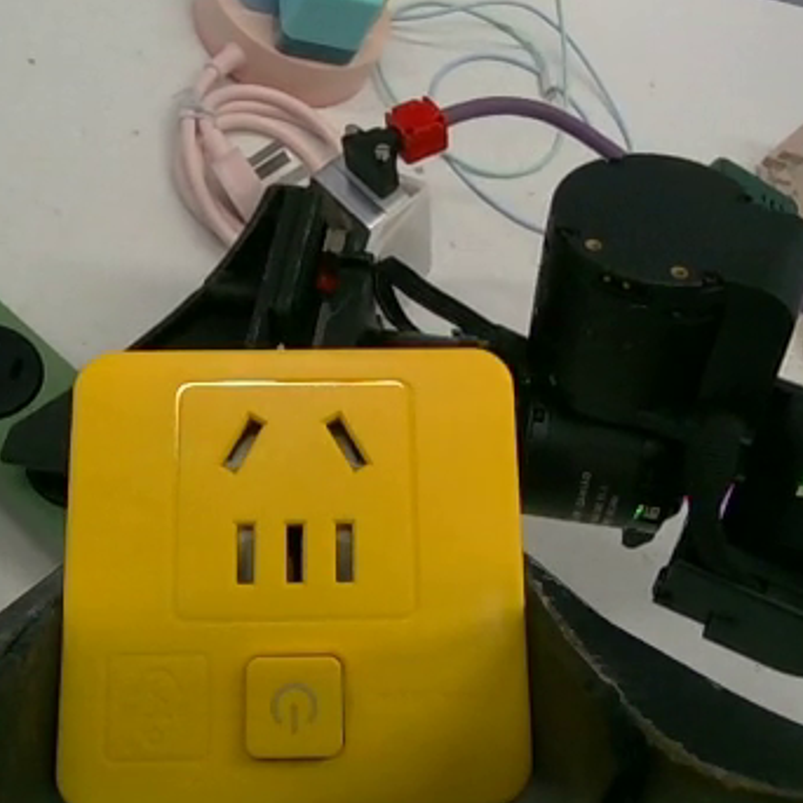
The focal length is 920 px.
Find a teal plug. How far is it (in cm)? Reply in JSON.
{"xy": [332, 3], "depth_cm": 41.8}
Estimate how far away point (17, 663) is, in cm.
9.8
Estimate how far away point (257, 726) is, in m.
0.108
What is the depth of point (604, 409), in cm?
25.4
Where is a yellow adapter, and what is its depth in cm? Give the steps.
Location: (294, 567)
Endpoints: (67, 585), (522, 576)
Size in the image = sqrt((522 - 67)**2 + (585 - 576)**2) = 455 px
True size ~ 5.6 cm
Distance from the camera = focal length * true size / size in the image = 920 * 5.6 / 455 = 11.3 cm
